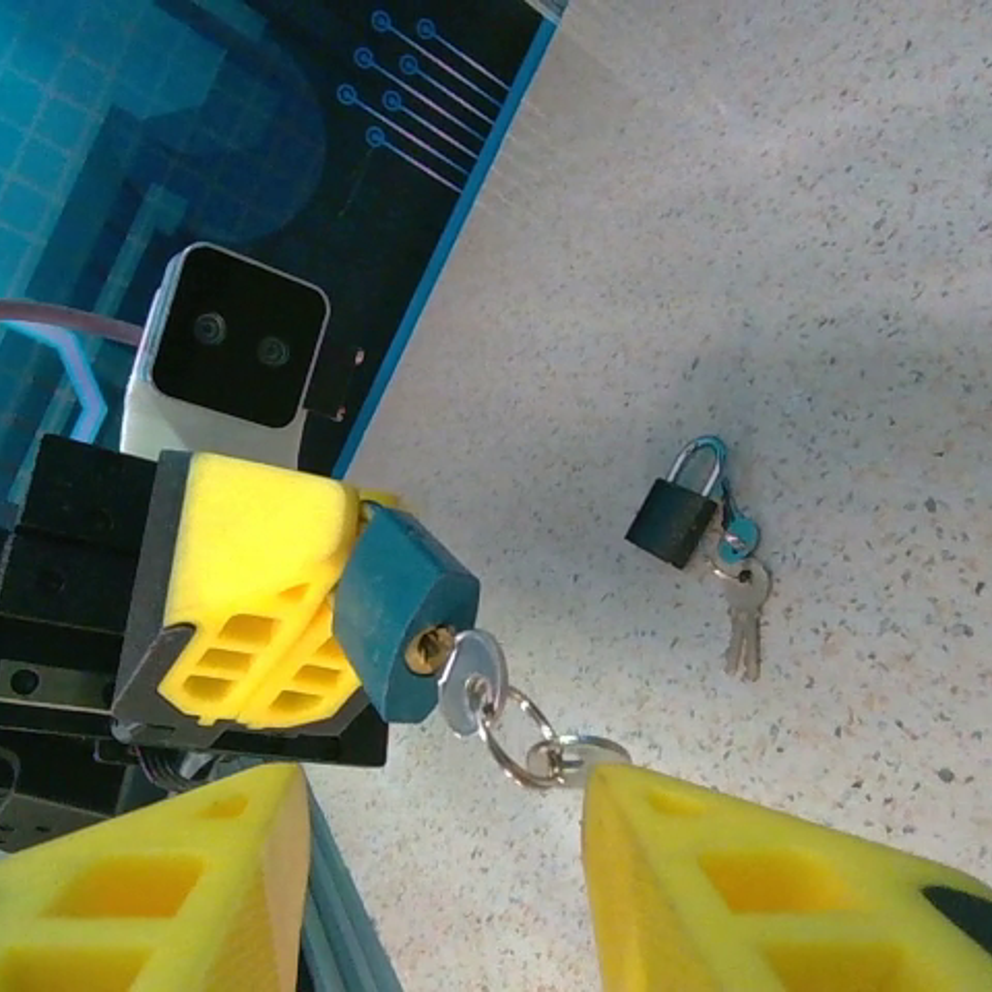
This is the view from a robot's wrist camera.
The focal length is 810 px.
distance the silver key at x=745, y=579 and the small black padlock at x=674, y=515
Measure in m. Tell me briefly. approx 0.038 m
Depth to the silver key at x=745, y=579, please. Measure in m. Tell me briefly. It's 0.272 m away.
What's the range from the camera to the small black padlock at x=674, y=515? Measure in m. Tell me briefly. 0.300 m or so.
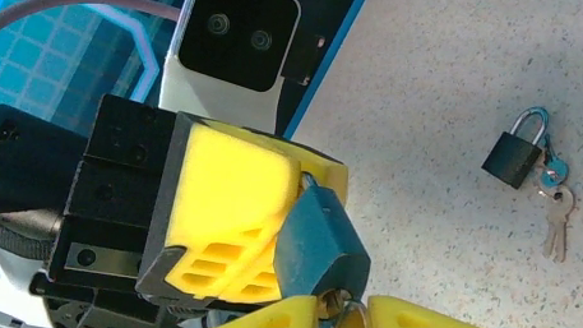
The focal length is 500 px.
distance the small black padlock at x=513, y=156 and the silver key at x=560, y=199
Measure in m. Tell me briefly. approx 0.040 m
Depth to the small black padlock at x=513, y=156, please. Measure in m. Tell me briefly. It's 0.298 m away.
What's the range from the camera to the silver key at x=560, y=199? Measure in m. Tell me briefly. 0.268 m or so.
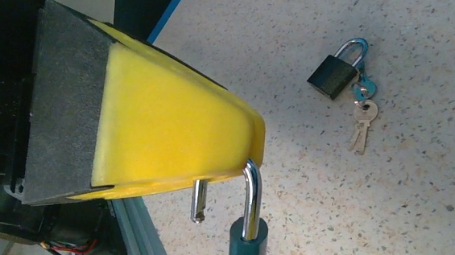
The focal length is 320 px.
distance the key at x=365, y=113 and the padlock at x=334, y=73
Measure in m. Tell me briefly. approx 0.044 m
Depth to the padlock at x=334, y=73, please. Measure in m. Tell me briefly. It's 0.244 m away.
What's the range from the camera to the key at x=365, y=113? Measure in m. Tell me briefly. 0.224 m or so.
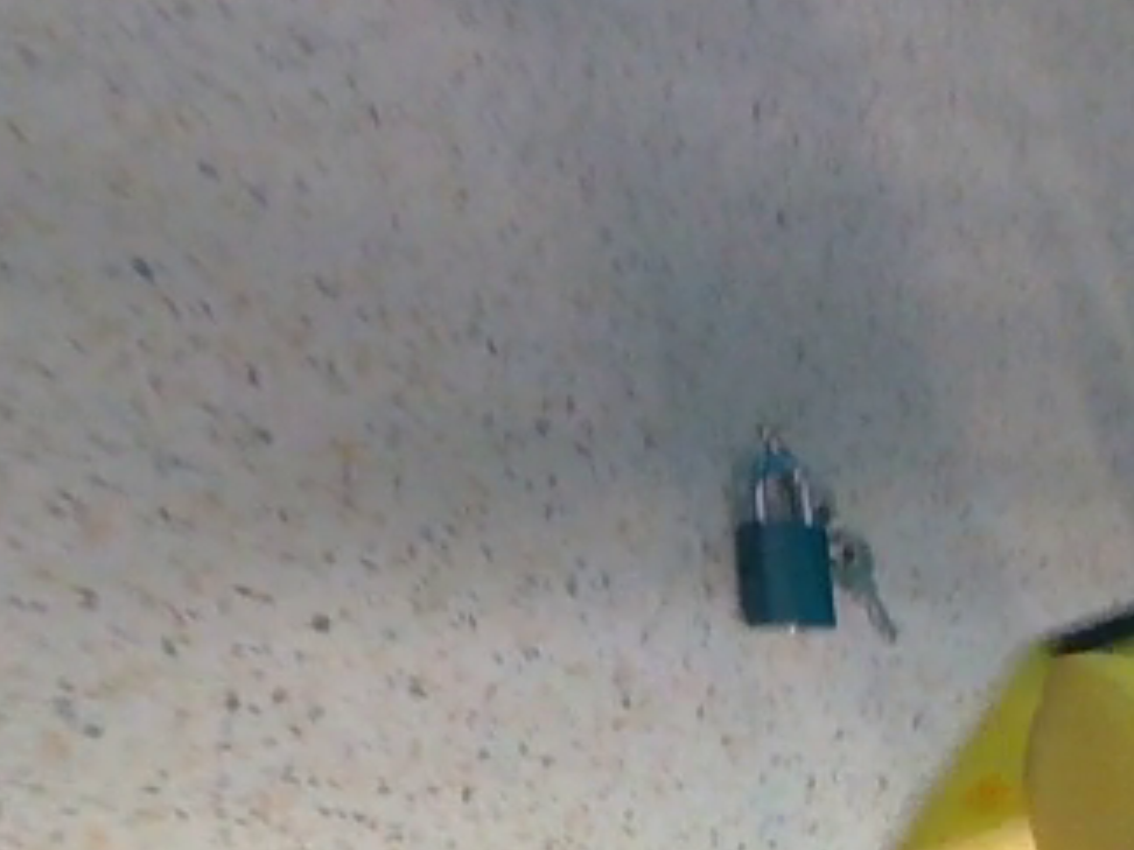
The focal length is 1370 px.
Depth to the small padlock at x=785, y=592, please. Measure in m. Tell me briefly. It's 0.318 m away.
